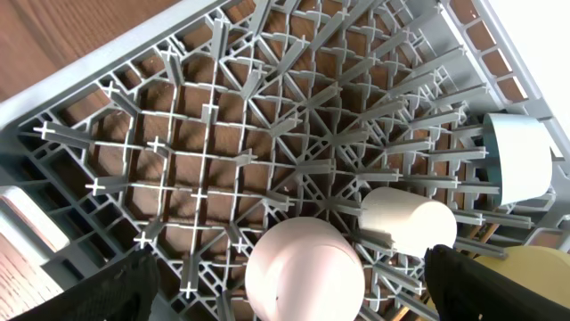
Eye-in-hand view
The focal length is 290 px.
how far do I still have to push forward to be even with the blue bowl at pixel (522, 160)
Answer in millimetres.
Estimated 218 mm.
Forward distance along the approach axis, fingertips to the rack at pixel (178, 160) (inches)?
Estimated 8.4 in.
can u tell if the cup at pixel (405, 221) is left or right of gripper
right
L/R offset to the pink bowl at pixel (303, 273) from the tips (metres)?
Roughly 0.015 m right.
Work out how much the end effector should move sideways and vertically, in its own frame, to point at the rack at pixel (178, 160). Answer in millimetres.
The sideways and vertical offset from the gripper's axis to the rack at pixel (178, 160) is 118 mm left and 66 mm down.
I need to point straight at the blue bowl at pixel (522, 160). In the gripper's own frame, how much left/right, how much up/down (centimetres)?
Aligning the claw with the blue bowl at pixel (522, 160) in the gripper's own frame takes 26.3 cm right and 6.8 cm down.
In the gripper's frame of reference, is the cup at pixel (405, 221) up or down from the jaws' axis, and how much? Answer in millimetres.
The up/down move of the end effector in its own frame that lines it up with the cup at pixel (405, 221) is 107 mm down.
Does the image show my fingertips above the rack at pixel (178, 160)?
No.
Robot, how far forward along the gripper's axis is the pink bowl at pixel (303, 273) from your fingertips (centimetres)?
Looks like 11.5 cm.
